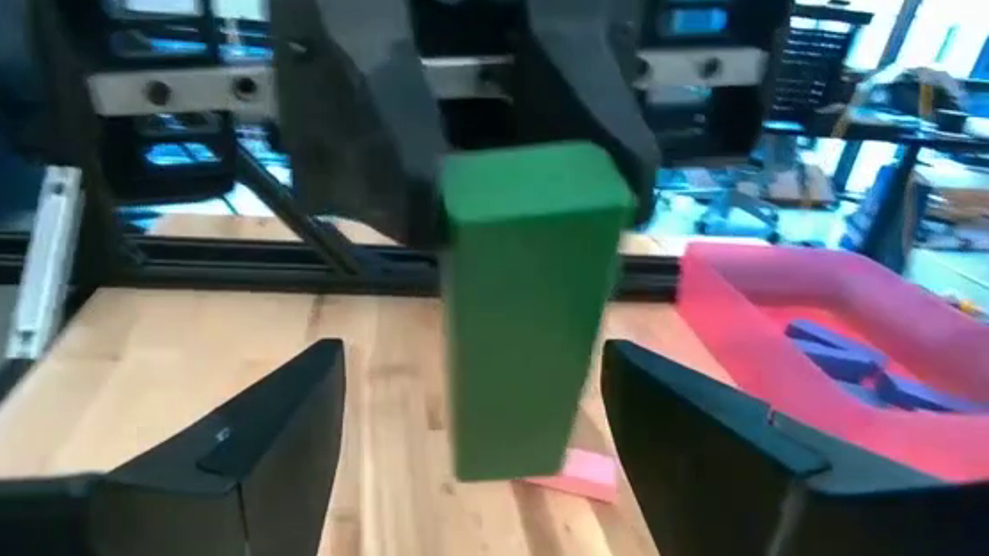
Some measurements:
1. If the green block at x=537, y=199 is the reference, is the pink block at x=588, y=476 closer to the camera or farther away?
farther
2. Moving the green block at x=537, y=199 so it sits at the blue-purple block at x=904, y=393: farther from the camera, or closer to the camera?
farther
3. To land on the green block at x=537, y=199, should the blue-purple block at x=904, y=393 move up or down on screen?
up
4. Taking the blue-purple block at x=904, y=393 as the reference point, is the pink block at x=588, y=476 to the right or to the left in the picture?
left
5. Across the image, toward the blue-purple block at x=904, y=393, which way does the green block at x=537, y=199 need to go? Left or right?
right
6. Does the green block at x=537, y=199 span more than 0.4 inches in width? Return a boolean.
true
